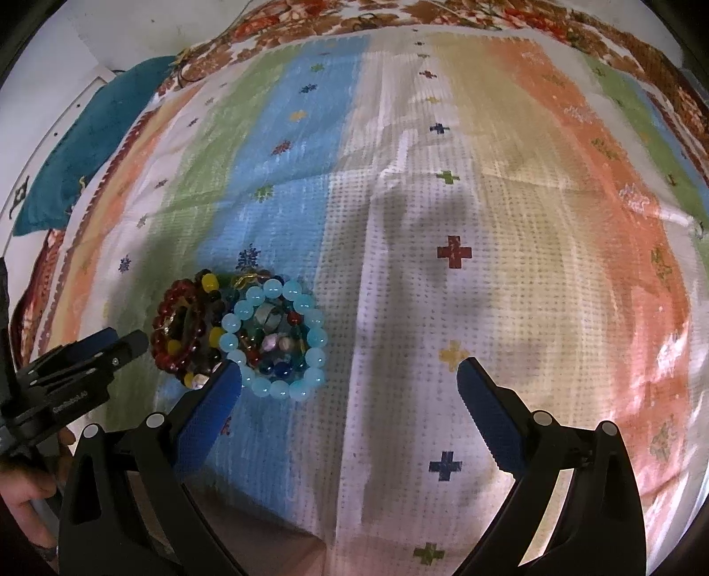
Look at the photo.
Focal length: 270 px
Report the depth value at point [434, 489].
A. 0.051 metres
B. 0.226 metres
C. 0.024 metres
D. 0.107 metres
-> D
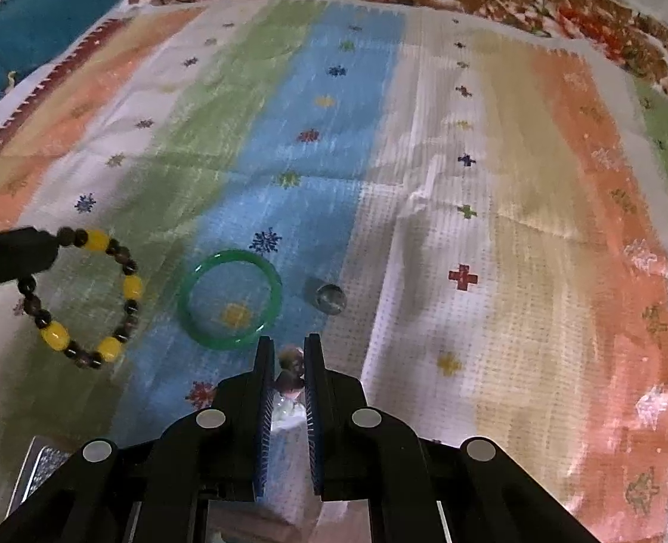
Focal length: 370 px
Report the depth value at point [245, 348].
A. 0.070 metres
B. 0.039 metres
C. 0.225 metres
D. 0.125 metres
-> C
